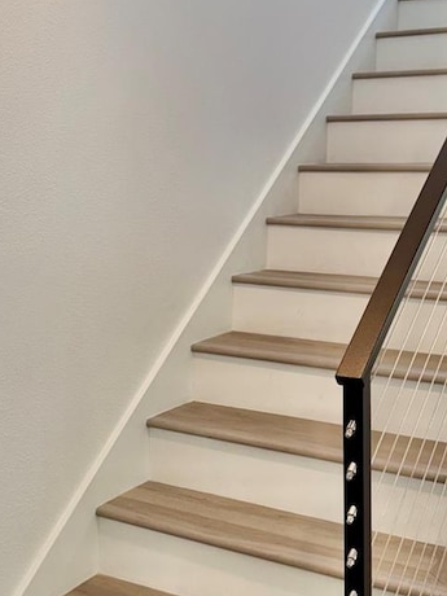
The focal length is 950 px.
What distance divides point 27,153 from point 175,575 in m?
1.14

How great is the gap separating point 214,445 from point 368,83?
1.83 m

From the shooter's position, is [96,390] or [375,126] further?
[375,126]

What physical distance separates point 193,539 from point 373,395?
1.96 ft

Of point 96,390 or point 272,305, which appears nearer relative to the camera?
point 96,390

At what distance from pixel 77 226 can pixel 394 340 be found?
1006mm

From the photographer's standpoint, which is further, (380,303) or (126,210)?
(126,210)

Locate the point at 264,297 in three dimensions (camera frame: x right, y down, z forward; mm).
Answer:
(134, -3, 3114)

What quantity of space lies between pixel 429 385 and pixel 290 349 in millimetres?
517

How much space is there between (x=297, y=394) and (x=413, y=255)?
3.74ft

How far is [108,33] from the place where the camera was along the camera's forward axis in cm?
253

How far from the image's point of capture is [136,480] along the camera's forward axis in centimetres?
275

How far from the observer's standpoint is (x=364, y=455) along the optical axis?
155cm

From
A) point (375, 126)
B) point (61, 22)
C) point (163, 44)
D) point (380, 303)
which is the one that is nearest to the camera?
point (380, 303)

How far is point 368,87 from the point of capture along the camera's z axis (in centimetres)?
384

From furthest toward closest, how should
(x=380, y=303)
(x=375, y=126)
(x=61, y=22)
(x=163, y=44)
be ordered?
1. (x=375, y=126)
2. (x=163, y=44)
3. (x=61, y=22)
4. (x=380, y=303)

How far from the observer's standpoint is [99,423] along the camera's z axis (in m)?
2.61

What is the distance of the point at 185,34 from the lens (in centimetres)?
288

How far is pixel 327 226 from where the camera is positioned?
3.22m

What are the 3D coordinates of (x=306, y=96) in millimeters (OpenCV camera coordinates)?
(314, -765, 3615)

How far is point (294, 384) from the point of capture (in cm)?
280

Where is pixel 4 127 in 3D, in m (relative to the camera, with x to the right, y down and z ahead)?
(-0.51, -0.40, 2.20)

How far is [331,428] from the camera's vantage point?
2.69 metres
